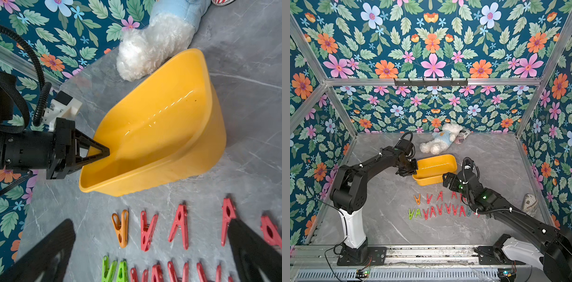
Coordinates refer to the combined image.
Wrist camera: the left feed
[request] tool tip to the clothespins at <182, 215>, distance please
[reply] 16.6 cm.
